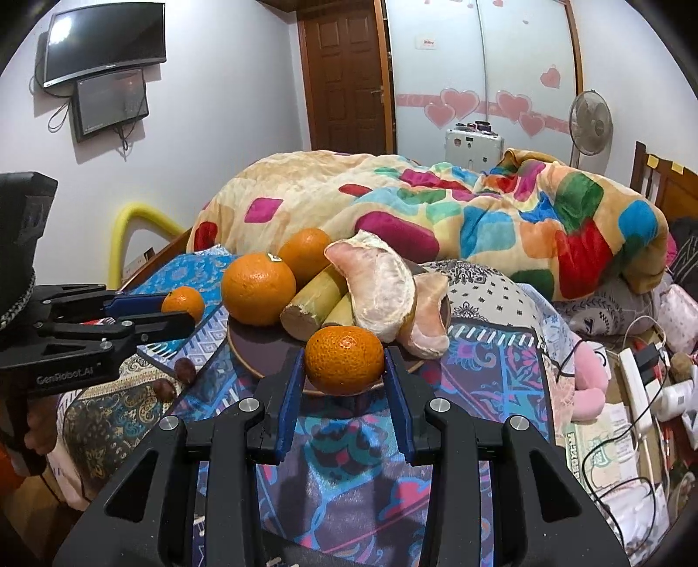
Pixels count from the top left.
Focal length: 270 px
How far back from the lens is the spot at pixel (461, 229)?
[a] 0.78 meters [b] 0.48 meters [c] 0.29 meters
b
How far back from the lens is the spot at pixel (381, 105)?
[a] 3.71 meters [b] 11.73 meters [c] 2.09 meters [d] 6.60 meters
c
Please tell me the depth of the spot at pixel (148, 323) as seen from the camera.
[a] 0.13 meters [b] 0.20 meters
a
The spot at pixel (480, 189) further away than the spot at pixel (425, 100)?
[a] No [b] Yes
a
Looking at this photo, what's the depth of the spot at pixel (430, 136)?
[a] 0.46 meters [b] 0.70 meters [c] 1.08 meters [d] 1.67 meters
d
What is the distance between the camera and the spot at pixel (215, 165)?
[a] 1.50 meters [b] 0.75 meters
a
